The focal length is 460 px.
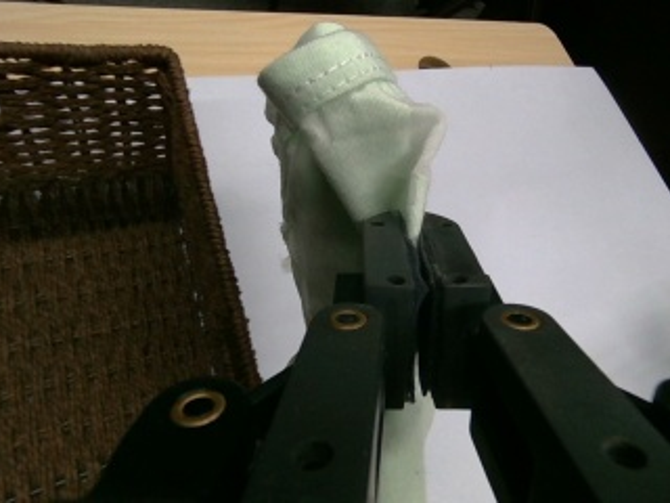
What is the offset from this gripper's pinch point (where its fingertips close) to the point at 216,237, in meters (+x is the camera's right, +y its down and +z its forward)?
(-0.074, -0.008, 0.105)

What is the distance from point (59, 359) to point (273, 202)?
0.171 meters

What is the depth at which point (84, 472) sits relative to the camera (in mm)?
262

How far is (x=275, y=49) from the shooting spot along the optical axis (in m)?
0.423

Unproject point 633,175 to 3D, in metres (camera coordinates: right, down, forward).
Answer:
(0.364, -0.093, 0.521)

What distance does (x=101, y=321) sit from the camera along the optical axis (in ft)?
0.962

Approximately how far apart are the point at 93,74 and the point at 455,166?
1.004 ft

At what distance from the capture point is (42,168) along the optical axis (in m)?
0.303

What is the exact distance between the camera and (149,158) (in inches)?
12.59

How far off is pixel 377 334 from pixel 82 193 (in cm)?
30.9

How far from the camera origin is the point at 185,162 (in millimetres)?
254

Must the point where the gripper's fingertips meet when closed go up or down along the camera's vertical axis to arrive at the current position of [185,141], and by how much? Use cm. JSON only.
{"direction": "up", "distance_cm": 5.9}

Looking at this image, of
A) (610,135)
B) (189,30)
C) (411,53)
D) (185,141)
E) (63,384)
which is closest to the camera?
(185,141)

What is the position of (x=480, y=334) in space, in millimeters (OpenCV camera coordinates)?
(25, 14, 77)

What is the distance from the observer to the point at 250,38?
420mm

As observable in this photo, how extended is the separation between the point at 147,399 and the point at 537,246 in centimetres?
35.4

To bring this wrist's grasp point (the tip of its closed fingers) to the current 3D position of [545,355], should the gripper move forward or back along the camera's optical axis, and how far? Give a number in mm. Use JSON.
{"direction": "back", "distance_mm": 45}

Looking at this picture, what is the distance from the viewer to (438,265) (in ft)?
0.295

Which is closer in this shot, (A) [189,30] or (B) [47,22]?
(B) [47,22]

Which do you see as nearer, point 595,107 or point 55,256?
point 55,256

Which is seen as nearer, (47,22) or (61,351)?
(61,351)

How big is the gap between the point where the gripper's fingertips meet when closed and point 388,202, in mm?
19

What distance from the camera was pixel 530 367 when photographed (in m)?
0.063

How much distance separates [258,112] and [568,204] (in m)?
0.329

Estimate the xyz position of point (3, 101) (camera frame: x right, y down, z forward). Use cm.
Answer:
(-16.9, -7.7, 24.8)

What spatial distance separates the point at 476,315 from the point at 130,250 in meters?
0.282

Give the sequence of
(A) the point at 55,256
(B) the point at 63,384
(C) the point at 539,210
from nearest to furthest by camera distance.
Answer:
(B) the point at 63,384 < (A) the point at 55,256 < (C) the point at 539,210
